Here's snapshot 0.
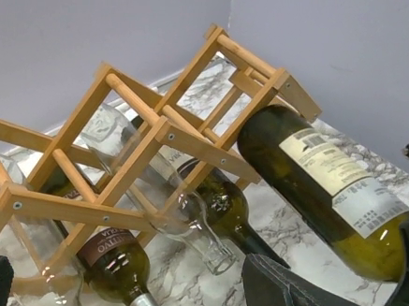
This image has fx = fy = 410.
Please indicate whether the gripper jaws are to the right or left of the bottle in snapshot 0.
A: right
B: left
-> B
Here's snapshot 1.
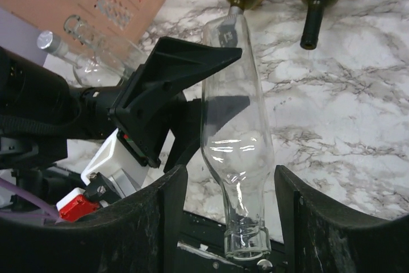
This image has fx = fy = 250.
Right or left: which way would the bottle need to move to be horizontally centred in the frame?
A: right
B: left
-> A
